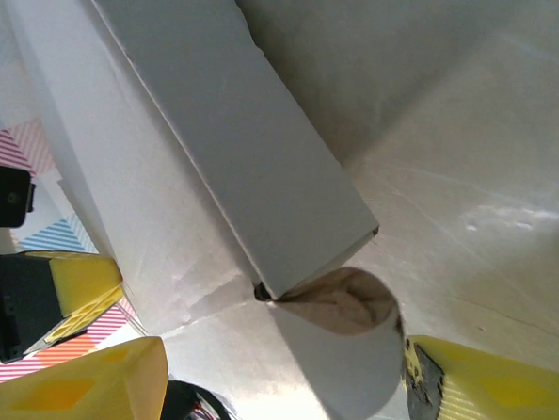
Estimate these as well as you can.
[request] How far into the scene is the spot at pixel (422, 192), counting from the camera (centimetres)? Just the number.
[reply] 8.0
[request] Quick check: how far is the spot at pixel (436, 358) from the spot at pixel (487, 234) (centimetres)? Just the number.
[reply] 2.7
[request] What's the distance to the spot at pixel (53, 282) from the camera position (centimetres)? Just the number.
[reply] 21.1
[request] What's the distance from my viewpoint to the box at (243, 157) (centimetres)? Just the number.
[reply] 7.5
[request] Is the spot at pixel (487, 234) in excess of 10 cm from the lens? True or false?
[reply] false
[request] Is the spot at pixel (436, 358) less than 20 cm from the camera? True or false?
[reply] true
